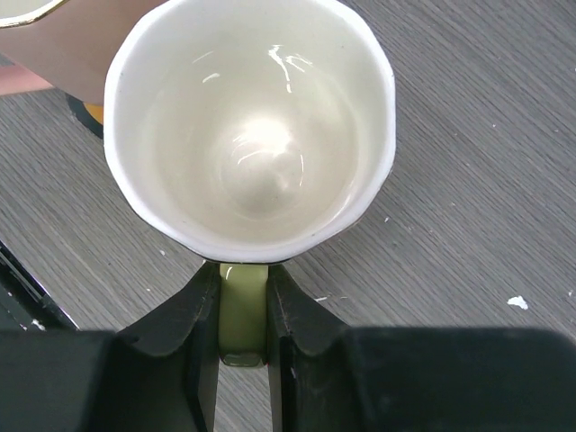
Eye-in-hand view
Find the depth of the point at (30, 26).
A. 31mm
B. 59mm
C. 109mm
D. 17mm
C
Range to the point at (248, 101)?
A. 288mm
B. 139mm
B
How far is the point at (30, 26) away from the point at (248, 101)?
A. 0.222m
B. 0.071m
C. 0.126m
B
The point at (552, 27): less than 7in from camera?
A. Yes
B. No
B
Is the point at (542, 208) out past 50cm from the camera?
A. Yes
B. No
B
